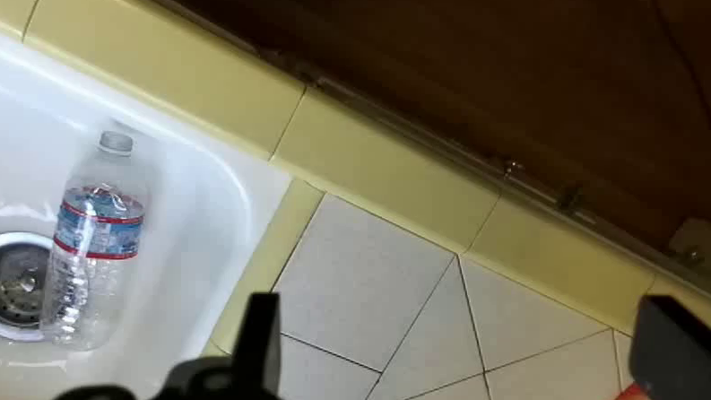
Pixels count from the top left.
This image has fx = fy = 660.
What's the depth of the surface at (508, 364) in this frame?

52.0 cm.

The surface at (365, 12) is how far from the drain located at (12, 284)?

97.3 cm.

How far is the surface at (365, 12) from me, looking through this camera?

138.6 cm.

From where this photo was taken, how far away is the drain located at (12, 284)?

60.1 cm.

Looking at this photo, what's the depth of the surface at (660, 19)?

149.6 cm.

From where this photo was taken, how far away is the surface at (561, 393)?

53.8 cm.

The surface at (175, 96) and the surface at (644, 148): which one is nearer to the camera?

The surface at (175, 96).

Estimate the real-world distance between the surface at (508, 364) and the surface at (660, 19).

123.2 cm.

